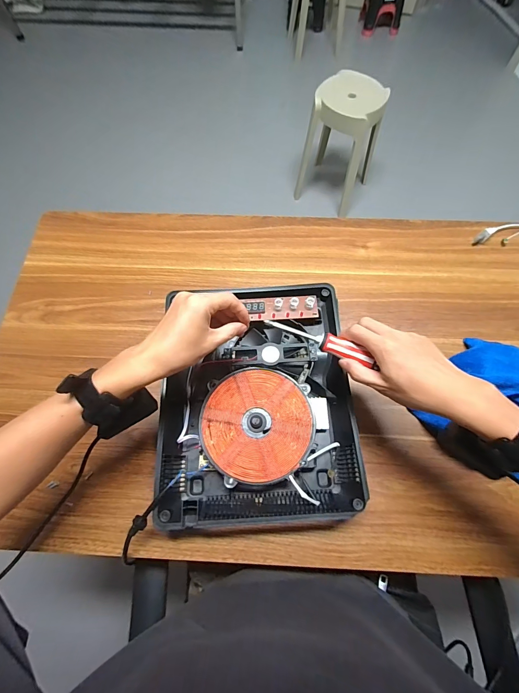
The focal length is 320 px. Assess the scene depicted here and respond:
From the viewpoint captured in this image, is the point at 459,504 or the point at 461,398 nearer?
the point at 461,398

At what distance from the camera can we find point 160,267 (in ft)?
2.001

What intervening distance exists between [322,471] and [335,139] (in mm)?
1717

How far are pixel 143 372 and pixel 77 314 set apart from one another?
0.323m

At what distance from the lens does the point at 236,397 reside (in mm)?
458

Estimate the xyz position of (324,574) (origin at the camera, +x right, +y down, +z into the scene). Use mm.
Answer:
(93, 326, 453)

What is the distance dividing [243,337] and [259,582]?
34.8 cm

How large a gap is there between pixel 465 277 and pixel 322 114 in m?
1.070

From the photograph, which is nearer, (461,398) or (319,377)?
(461,398)

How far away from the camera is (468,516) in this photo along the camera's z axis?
445 mm

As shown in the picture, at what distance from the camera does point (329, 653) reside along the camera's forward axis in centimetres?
28.2

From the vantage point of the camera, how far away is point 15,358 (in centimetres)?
53.4

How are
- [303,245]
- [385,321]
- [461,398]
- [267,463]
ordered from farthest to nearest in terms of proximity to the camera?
[303,245] → [385,321] → [267,463] → [461,398]

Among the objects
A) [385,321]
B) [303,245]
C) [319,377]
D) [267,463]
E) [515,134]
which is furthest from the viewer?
[515,134]

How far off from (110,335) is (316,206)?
1.431 meters

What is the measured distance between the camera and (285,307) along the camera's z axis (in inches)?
20.39

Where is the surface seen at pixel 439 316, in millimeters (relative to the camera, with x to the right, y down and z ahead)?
(317, -52, 566)

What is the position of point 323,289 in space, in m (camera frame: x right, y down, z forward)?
(0.105, -0.094, 0.528)

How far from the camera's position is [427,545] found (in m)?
0.434

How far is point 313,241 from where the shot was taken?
2.064ft

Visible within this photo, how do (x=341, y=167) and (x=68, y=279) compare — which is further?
(x=341, y=167)

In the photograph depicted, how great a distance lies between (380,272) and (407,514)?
405 millimetres

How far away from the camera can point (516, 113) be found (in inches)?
68.28
